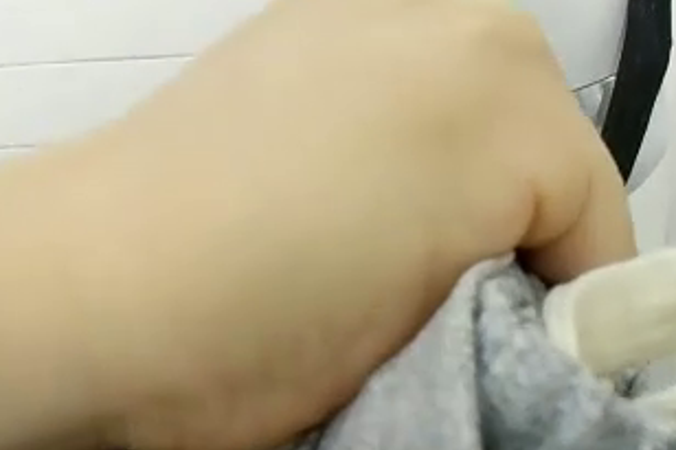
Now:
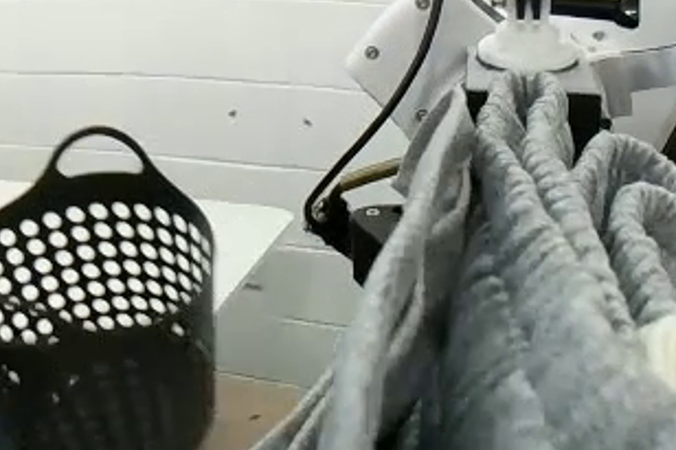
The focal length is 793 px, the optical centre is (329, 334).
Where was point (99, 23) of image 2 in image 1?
out of view
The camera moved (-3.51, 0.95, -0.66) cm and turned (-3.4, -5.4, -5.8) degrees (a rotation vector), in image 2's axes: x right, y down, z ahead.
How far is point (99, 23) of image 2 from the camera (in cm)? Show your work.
Match in image 1: out of view, so can't triangulate
Depth ≈ 164.2 cm
